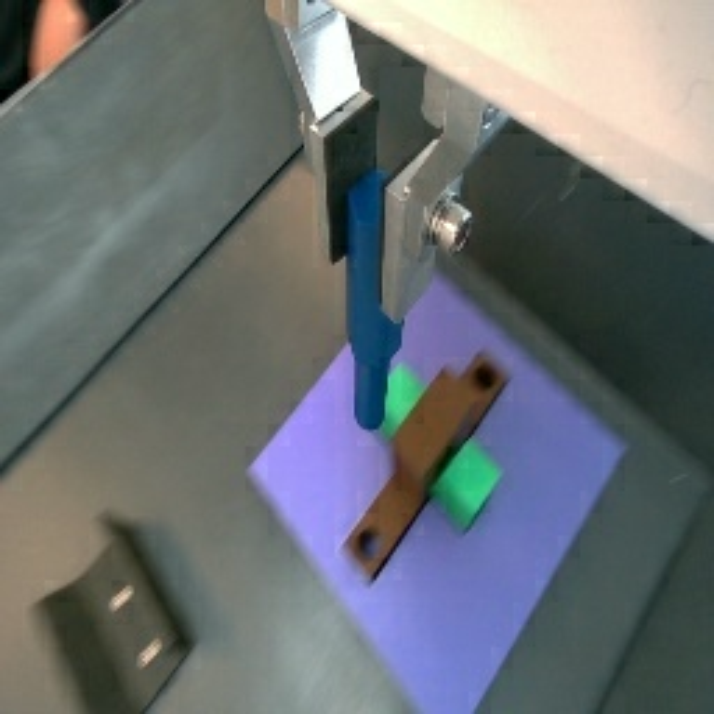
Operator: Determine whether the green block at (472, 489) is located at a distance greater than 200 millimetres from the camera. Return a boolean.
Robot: True
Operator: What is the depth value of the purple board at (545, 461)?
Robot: Approximately 366 millimetres.
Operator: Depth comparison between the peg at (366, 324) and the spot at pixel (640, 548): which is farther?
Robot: Looks like the spot at pixel (640, 548).
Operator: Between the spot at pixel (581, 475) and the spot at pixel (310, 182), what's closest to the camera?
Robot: The spot at pixel (581, 475) is closer to the camera.
